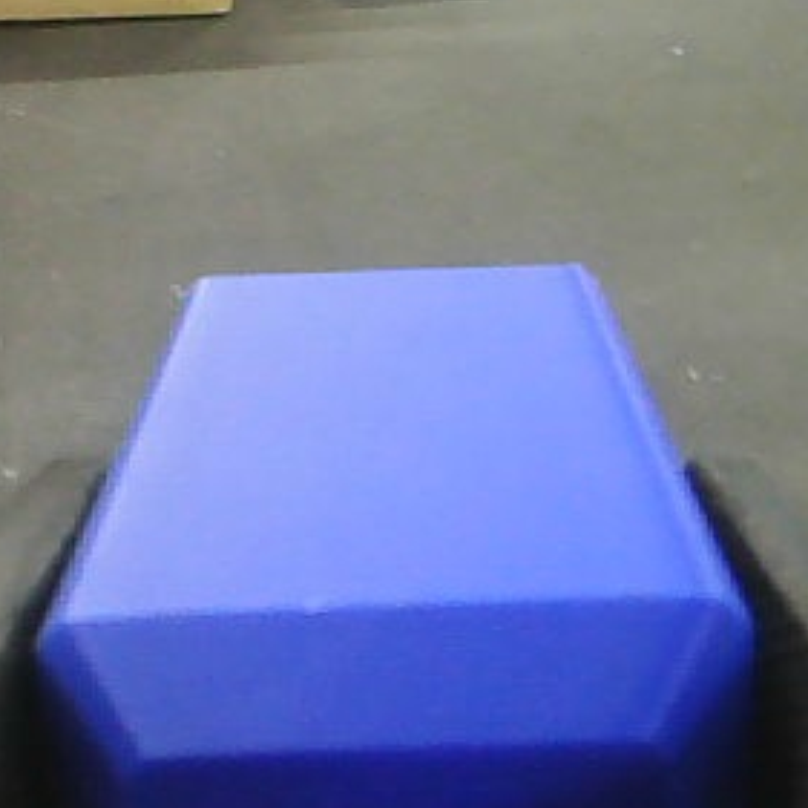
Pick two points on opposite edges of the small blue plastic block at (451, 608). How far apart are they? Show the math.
Real span ~ 4.4 cm
Endpoints: (53, 608), (746, 608)
Apparent span = 746 - 53 = 693 px
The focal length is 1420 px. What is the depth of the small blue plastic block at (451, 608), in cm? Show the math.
Depth = focal length * real span / apparent span = 1420 * 4.4 / 693 = 9.0 cm
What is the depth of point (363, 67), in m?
0.94
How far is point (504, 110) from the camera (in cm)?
87.2
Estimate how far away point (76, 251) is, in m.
0.70
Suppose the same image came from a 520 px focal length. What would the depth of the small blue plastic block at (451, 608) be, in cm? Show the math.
Depth = focal length * real span / apparent span = 520 * 4.4 / 693 = 3.3 cm
